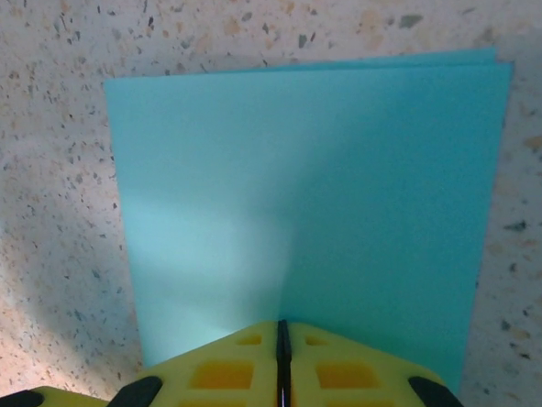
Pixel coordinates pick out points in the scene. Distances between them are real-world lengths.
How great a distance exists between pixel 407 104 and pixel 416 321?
45 millimetres

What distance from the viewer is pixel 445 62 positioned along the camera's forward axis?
6.2 centimetres

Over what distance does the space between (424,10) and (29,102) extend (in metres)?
0.13

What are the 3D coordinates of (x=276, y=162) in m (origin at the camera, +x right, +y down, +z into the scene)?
(0.001, -0.009, 0.083)

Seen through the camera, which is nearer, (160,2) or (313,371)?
(313,371)

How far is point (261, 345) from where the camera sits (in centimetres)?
7.5

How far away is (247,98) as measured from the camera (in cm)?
8.3

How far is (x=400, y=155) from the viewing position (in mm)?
69

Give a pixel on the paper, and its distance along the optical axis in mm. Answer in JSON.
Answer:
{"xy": [304, 202], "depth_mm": 82}

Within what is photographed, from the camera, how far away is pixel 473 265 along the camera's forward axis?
67 millimetres

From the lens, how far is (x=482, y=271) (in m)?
0.07

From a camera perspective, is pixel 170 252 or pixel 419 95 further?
pixel 170 252

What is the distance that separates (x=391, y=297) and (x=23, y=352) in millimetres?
190

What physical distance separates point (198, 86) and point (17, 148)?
0.09 meters

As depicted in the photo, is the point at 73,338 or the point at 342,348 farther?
the point at 73,338

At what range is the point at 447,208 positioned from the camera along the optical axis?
6.7cm

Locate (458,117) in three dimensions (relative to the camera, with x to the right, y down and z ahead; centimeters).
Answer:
(3.3, -1.5, 6.3)

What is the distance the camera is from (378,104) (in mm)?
69
